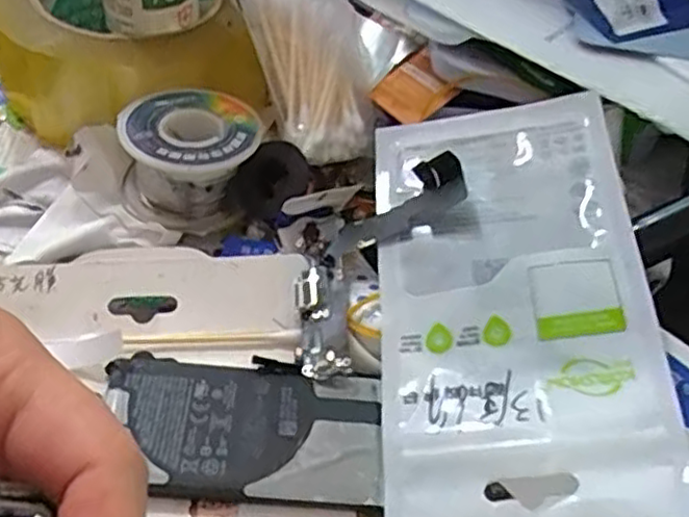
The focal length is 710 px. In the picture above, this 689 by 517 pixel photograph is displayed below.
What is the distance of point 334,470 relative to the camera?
0.198 metres

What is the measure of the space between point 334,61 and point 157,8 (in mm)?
74

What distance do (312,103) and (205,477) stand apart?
0.155 m

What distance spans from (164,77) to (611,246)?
180 mm

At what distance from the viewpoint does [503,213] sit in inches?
9.18

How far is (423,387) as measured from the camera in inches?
8.25

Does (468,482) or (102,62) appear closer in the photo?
(468,482)

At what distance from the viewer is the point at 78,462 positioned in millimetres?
137

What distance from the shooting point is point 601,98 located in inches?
9.79

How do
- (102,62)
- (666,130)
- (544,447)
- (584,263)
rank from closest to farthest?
(544,447) → (584,263) → (666,130) → (102,62)

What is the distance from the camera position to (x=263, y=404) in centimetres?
21.2

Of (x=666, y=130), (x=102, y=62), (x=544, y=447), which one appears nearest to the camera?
(x=544, y=447)

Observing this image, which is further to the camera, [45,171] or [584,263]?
[45,171]

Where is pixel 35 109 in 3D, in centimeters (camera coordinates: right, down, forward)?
(-13.4, -6.4, 30.7)

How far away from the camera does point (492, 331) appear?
0.695 feet

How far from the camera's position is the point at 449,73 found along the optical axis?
28.0cm

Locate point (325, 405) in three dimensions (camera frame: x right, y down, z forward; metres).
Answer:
(-0.006, 0.045, 0.215)

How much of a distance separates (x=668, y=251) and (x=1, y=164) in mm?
260

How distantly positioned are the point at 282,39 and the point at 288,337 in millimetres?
127

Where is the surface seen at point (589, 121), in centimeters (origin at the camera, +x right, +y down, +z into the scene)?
(8.4, -4.7, 24.4)

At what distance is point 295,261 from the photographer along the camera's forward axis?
248 mm
